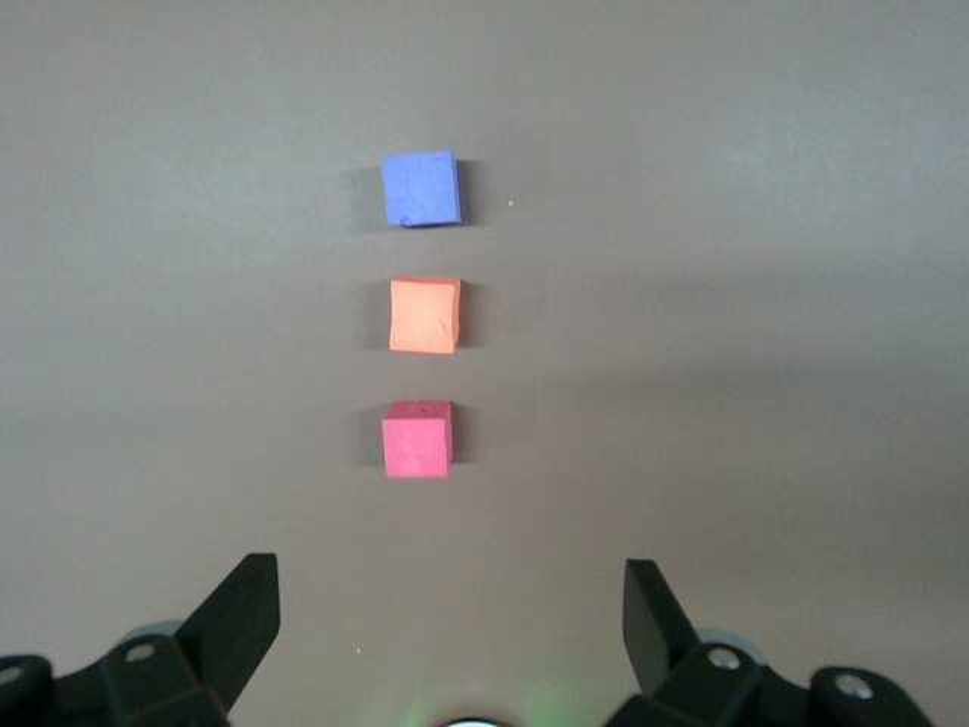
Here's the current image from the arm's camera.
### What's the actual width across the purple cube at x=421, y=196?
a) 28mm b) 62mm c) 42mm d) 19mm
b

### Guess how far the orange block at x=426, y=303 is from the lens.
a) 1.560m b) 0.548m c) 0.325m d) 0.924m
b

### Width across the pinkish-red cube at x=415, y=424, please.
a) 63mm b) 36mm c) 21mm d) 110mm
a

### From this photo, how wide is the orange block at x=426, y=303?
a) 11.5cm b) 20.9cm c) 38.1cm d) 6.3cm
d

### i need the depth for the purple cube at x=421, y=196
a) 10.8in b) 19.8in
b

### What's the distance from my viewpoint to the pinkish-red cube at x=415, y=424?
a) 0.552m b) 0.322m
a

